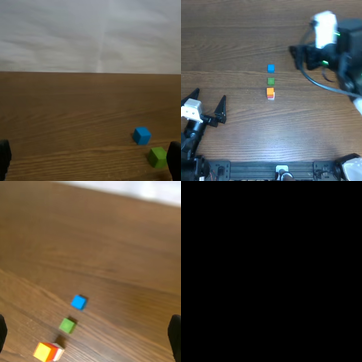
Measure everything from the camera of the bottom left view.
The lateral correction needed for the blue cube at x=78, y=301 is to the left.
The blue cube at x=78, y=301 lies ahead of the gripper tips, along the gripper axis, by 9.2in.
